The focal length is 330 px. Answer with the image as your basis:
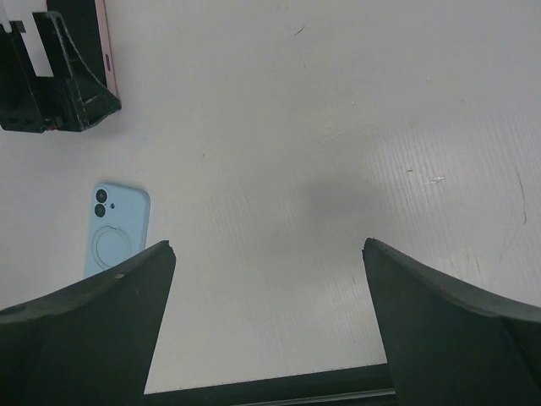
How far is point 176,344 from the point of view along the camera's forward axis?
392 mm

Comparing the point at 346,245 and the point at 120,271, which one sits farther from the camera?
the point at 346,245

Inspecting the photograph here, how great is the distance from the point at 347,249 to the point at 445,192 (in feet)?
0.343

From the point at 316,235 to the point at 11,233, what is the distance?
41.6 centimetres

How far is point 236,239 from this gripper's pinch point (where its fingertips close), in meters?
0.215

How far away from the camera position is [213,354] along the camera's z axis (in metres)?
0.380

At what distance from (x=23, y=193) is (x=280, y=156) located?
35.4 cm

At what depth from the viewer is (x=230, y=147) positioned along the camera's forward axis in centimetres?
35.4

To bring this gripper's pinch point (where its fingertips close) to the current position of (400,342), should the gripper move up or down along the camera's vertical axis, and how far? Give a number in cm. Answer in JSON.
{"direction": "down", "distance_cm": 2.8}

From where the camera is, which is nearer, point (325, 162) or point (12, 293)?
point (325, 162)

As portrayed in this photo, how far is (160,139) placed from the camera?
37.5 centimetres

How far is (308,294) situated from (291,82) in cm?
21.8

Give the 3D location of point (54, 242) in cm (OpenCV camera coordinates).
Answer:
(-28.4, 4.5, 42.8)

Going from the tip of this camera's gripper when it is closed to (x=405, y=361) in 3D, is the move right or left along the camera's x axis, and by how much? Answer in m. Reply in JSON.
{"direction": "right", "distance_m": 0.045}

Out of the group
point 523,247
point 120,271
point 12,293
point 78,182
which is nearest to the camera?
point 120,271

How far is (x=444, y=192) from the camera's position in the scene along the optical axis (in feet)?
0.998

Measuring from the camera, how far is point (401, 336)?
4.27 inches

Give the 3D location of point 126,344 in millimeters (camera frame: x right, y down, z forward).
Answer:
(-45, 42, 101)

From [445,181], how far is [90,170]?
39.7 cm

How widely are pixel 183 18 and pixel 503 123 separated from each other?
13.17 inches

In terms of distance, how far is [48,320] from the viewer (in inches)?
2.62

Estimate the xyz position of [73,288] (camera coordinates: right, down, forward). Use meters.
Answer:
(-0.056, 0.023, 0.093)

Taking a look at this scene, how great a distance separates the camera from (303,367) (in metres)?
0.353

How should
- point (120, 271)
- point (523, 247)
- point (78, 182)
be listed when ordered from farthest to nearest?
point (78, 182) → point (523, 247) → point (120, 271)

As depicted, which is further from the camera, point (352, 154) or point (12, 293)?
point (12, 293)

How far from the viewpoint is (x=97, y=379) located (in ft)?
0.277

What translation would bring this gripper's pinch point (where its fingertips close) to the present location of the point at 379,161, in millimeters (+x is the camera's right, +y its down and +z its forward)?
(106, -61, 167)
